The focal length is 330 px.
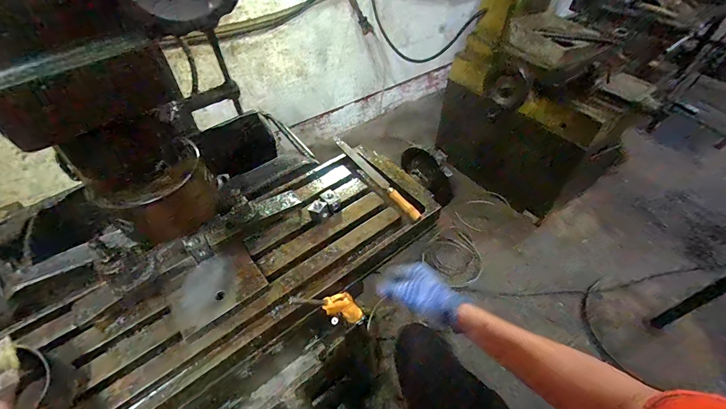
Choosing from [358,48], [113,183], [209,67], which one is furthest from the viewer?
[358,48]

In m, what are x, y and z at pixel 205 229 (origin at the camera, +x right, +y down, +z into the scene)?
(-0.249, 0.040, 0.528)

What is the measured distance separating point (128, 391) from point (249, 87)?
1472 mm

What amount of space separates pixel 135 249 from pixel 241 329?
187 mm

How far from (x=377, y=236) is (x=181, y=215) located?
1.032 feet

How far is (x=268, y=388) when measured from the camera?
577 mm

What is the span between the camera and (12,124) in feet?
1.05

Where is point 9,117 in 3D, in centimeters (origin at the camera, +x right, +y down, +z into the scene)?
(-33.7, -8.2, 31.8)

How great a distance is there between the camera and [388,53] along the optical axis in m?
1.99

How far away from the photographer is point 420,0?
6.240ft

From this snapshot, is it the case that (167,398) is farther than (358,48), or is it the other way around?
(358,48)

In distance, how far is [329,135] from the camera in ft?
6.89

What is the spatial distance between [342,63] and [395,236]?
1.53 metres

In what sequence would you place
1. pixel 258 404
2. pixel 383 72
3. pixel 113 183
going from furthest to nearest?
1. pixel 383 72
2. pixel 258 404
3. pixel 113 183

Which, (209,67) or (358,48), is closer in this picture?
(209,67)

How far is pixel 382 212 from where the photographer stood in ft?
1.95

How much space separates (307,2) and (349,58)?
378mm

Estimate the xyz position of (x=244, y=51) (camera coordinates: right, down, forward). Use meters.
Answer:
(-0.530, -0.686, 1.503)

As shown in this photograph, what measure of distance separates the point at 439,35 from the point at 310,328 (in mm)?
2078

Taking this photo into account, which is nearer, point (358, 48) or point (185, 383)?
point (185, 383)

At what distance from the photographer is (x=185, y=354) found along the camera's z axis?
45.5 centimetres

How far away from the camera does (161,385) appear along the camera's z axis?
17.08 inches

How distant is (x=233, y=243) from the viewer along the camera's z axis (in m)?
0.54
